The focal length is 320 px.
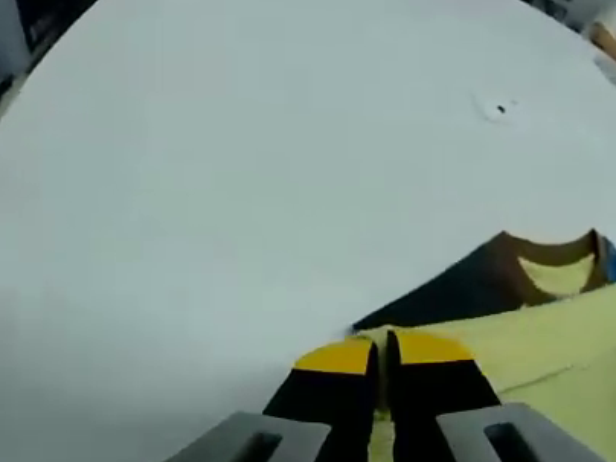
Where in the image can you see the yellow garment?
[564,349]

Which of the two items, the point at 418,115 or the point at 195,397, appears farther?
the point at 418,115

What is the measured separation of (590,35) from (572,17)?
0.291 metres

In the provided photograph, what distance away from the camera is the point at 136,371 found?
134 mm

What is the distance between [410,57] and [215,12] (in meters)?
0.211

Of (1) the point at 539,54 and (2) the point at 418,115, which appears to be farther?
(1) the point at 539,54

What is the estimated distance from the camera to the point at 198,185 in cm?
18.3

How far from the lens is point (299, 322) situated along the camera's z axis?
0.519 feet

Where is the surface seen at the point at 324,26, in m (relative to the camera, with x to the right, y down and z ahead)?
(0.009, -0.206, 0.282)

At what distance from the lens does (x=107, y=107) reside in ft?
0.646

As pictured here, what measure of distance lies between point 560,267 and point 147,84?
0.348 meters

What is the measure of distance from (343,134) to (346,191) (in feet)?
0.156

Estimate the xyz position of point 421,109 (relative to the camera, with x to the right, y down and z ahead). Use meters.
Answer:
(0.094, -0.102, 0.245)

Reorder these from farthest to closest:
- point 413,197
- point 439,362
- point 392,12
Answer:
point 392,12, point 413,197, point 439,362

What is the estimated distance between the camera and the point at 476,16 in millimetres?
394

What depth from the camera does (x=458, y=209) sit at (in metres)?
0.203

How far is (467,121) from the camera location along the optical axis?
0.818ft

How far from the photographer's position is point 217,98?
8.45 inches
